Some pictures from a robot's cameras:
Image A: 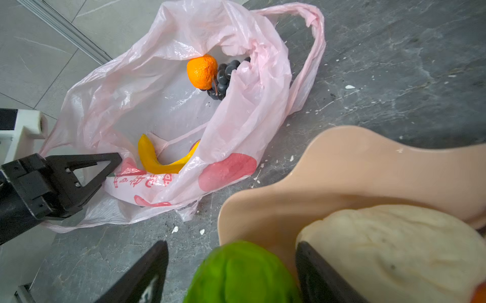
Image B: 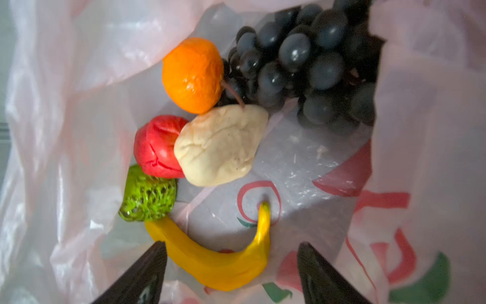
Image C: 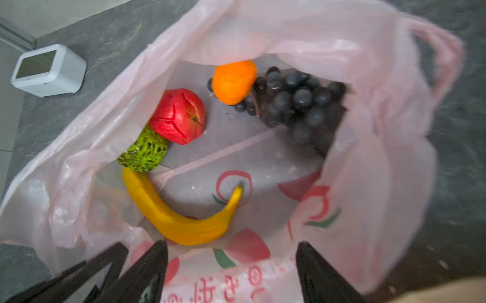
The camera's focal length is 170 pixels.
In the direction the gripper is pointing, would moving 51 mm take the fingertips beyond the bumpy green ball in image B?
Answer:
No
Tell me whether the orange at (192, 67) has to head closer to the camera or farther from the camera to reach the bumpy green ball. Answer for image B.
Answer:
Farther
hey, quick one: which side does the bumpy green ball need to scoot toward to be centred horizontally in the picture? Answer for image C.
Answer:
Right
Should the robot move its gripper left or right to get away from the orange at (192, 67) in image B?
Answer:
Right
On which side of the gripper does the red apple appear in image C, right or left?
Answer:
Left
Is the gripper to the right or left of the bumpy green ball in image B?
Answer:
Right
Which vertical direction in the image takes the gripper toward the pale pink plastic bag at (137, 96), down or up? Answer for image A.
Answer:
Up
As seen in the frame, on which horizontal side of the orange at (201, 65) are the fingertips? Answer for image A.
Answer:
Right
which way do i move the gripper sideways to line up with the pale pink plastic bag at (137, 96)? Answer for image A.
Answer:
Left
